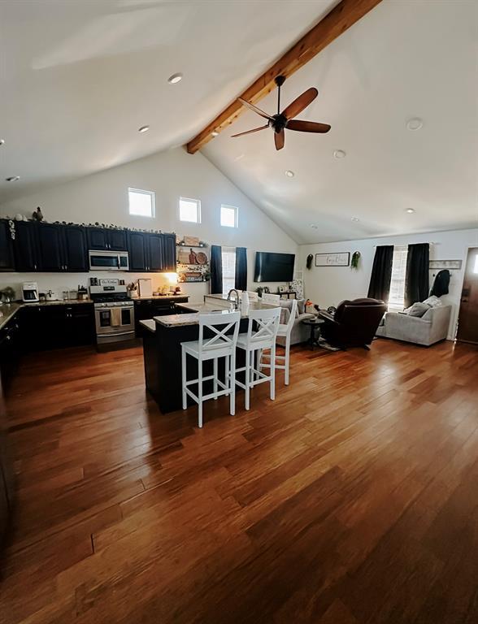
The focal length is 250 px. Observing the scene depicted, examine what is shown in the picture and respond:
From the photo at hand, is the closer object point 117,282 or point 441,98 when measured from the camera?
point 441,98

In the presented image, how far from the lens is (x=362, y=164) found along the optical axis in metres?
4.61

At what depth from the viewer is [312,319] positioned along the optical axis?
4785mm

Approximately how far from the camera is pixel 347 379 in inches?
140

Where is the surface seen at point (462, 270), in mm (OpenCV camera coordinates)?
(4985, -914, 5578)

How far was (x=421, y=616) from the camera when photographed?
3.66ft

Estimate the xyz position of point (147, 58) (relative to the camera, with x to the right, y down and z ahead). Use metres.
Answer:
(-0.79, -2.20, 2.18)

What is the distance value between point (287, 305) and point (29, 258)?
15.5ft

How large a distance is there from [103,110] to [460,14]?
3652 mm

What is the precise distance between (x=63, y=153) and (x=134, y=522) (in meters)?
4.23

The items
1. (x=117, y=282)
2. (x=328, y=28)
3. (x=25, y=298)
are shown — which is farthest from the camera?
(x=117, y=282)

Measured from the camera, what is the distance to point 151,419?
2.56m

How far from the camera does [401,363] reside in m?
4.22

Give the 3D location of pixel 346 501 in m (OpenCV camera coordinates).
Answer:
(0.72, 1.27, 1.67)

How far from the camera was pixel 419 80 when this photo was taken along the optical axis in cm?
303

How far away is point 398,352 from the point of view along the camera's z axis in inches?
190

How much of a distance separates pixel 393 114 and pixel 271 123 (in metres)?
1.79

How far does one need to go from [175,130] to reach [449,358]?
6.26m

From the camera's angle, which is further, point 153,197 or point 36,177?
point 153,197

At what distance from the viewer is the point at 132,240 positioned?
5.42 metres

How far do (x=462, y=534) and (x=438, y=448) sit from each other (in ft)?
2.80

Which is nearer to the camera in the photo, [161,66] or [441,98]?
[161,66]

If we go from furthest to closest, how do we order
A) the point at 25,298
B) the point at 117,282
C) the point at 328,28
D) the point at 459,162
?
the point at 117,282, the point at 25,298, the point at 459,162, the point at 328,28
